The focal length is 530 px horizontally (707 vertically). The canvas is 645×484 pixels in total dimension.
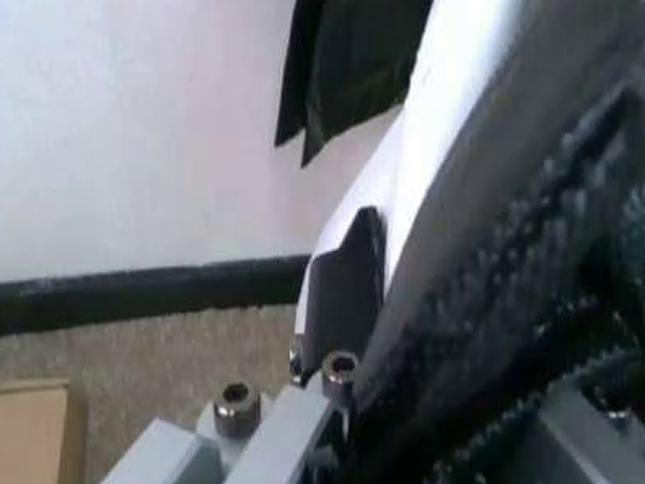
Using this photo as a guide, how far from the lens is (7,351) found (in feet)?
1.608

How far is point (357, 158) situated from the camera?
0.469 meters

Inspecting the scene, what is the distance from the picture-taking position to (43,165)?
1.319 ft

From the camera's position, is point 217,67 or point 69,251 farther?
point 69,251

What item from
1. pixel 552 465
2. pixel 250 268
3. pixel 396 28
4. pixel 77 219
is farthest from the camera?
pixel 250 268

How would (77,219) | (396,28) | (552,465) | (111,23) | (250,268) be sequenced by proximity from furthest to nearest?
(250,268), (77,219), (111,23), (396,28), (552,465)

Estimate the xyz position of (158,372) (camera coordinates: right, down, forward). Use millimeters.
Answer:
(-155, 93, 506)

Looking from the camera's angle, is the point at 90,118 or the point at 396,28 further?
the point at 90,118

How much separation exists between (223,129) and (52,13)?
0.129 meters

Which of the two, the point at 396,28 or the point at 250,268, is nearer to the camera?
the point at 396,28

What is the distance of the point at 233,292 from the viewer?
0.536 m

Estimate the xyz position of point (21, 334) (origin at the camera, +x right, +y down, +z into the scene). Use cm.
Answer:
(-28.1, 6.5, 50.1)

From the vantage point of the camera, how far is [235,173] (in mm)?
447

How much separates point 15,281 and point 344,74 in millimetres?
339

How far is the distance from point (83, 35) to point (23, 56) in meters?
0.041

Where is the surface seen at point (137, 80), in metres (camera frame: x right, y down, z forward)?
(-0.130, -0.086, 0.377)

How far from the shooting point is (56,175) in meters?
0.409

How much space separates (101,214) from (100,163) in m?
0.042

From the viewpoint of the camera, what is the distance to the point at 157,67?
0.373 meters

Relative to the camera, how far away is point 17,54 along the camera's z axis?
349 millimetres

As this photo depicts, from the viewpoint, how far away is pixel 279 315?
55.5 cm

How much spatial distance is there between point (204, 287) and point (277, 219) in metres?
0.095

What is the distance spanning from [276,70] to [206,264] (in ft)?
0.581
